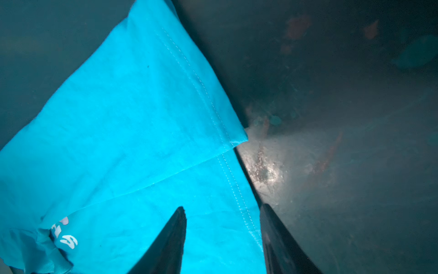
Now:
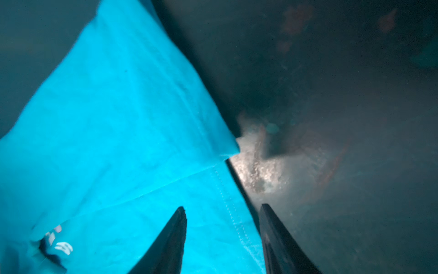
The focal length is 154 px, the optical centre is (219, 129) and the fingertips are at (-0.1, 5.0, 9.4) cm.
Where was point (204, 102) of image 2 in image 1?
[217, 95]
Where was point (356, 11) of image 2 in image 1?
[346, 21]
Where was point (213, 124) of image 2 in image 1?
[225, 114]
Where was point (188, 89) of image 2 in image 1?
[204, 82]
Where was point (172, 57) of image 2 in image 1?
[192, 54]
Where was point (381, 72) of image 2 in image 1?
[367, 72]
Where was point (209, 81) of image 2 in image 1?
[222, 77]
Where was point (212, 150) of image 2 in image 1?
[223, 137]
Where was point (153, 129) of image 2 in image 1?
[169, 119]
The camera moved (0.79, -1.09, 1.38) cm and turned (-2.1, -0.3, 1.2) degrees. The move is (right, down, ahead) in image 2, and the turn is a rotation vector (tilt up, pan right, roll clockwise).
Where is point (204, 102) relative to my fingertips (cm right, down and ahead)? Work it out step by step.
In image 1: (217, 95)
Lens distortion: small
With the camera's turn undone = (217, 95) rotated by (2.1, 0.3, -1.2) degrees = (217, 89)
Shift in x = 217 − 204 = 13 px
Pixels from centre = 217 − 219 = -2 px
Depth = (focal length × move right − pixels from centre × move ahead) / shift = (154 × 0.79 − (-2) × 1.38) / 13 = (121.66 − (-2.76)) / 13 = 124.42 / 13 = 9.6 cm
Right of the camera ≈ -1.0 cm
Down from the camera ≈ -1.5 cm
From the fingertips = (right, down, depth) − fingertips = (-1.0, -1.5, 9.6) − (-0.1, 5.0, 9.4) = (-0.9, -6.5, 0.2) cm
Between the fingers? no
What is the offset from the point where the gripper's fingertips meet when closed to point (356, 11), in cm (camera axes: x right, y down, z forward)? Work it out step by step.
In image 1: (346, 21)
Lens distortion: small
With the camera's turn undone = (346, 21) rotated by (2.1, 0.3, -1.2) degrees = (348, 9)
Shift in x = 348 − 356 = -8 px, too small to triangulate
Estimated depth ≈ 7.4 cm
Right of the camera ≈ 6.7 cm
Down from the camera ≈ -5.4 cm
From the fingertips = (right, down, depth) − fingertips = (6.7, -5.4, 7.4) − (-0.1, 5.0, 9.4) = (6.8, -10.4, -2.0) cm
Between the fingers? no
